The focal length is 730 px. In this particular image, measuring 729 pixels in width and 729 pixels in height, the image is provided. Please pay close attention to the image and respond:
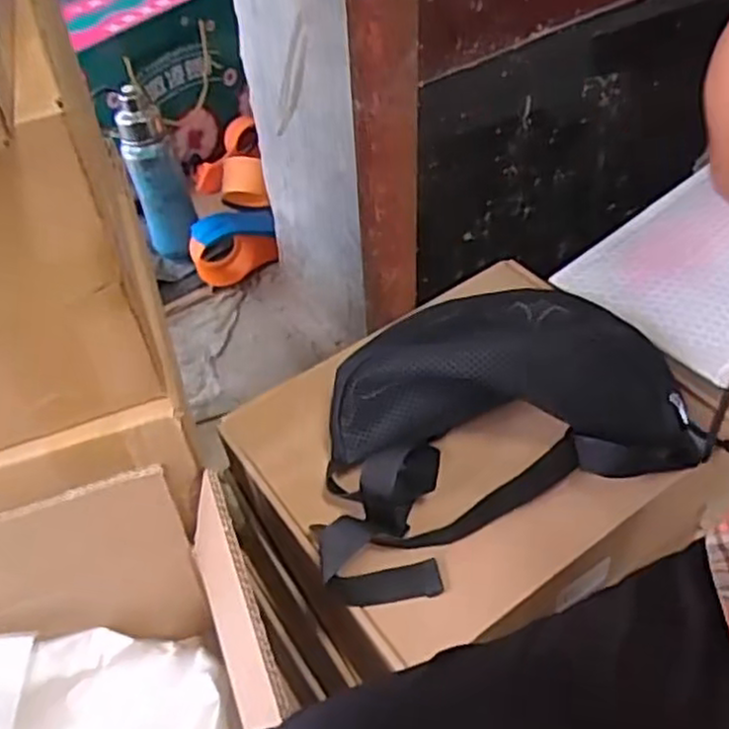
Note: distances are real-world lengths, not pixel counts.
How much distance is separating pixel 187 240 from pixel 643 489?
75.8cm

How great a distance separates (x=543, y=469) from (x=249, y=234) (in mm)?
609

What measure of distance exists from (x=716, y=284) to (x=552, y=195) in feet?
0.740

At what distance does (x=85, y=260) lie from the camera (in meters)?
0.378

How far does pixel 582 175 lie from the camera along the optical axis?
79.3 centimetres

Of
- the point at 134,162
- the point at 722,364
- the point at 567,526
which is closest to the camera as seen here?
the point at 567,526

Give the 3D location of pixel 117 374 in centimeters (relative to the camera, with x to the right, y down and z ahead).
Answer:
(-15.0, 0.6, 44.1)

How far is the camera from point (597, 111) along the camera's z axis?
0.740 meters

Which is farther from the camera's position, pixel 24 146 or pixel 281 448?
pixel 281 448

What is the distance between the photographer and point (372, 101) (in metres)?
0.504

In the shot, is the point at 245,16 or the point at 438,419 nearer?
the point at 438,419

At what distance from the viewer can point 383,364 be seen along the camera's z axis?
0.510 meters

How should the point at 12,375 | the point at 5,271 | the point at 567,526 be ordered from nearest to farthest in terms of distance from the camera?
the point at 5,271
the point at 12,375
the point at 567,526

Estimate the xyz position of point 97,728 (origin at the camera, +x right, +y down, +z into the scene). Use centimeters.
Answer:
(-21.8, 29.7, 59.2)

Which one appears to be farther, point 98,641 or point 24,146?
point 98,641

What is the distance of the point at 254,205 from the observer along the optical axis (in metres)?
1.059

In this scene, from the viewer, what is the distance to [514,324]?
22.35 inches

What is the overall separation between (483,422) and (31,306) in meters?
0.330

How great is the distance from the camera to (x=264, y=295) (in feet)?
3.400

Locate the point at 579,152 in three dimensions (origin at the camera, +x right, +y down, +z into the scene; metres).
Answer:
(0.227, -0.224, 0.767)

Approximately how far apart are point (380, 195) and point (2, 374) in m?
0.300

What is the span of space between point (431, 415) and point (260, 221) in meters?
0.559

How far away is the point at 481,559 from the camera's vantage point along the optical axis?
0.493 meters
